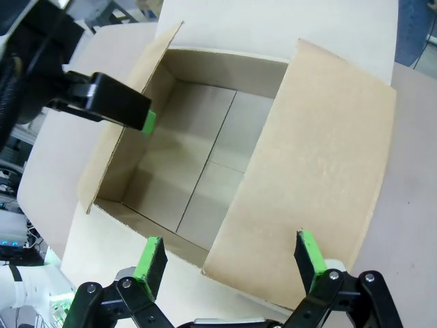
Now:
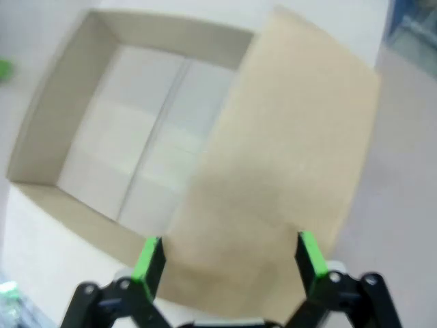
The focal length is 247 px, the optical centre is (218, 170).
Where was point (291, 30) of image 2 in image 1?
[314, 60]
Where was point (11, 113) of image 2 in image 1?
[79, 140]
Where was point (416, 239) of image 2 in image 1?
out of view
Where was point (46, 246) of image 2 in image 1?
[111, 246]
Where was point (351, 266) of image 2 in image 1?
[389, 273]
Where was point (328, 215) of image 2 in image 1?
[355, 210]
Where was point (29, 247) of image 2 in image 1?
[93, 248]
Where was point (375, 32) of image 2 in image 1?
[387, 51]
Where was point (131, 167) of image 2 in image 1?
[191, 185]
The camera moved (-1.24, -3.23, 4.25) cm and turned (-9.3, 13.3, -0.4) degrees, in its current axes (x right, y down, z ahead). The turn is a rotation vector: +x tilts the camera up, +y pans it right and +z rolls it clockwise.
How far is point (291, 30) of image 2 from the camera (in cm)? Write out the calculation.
Same point in image 1: (314, 60)
Lens distortion: too large to triangulate
Estimated depth ≈ 16.7 cm
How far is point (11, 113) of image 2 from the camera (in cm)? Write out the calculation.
Same point in image 1: (79, 140)
Lens distortion: too large to triangulate
Estimated depth ≈ 37.3 cm
